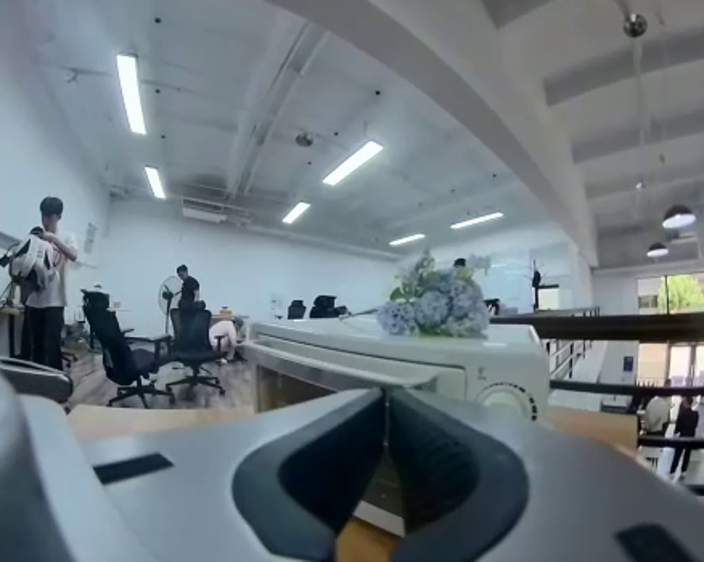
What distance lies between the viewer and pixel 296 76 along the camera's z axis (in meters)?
2.236

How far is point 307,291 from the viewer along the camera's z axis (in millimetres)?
6441

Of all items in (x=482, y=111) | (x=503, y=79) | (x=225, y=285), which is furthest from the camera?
(x=225, y=285)

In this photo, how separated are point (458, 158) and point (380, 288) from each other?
4.397m

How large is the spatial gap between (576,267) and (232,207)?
760.6 cm

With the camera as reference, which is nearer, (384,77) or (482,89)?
(482,89)

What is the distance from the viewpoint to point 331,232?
21.334 ft

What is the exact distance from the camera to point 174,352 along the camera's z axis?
2525mm

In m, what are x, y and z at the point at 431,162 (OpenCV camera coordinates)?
(1.485, -2.289, 4.189)

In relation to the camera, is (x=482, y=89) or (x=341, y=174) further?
(x=341, y=174)

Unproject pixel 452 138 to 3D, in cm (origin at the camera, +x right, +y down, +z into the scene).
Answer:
(160.2, -236.8, 340.5)

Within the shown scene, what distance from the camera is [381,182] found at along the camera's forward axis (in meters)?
5.055

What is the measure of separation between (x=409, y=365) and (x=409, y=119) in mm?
3886

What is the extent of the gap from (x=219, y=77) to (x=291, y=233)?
393.7 centimetres

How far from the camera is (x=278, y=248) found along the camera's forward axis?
6.157 m

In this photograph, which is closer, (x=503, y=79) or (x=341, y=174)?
(x=503, y=79)

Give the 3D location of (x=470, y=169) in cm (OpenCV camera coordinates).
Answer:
(233.6, -227.2, 422.7)

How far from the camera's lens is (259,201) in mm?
5586

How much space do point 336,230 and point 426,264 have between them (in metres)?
6.458

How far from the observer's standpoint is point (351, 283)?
6945 mm

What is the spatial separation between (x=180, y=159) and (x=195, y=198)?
102.1 centimetres

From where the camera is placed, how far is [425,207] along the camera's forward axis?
6137 mm

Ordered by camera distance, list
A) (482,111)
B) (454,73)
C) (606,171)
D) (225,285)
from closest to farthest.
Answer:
(454,73) < (482,111) < (606,171) < (225,285)
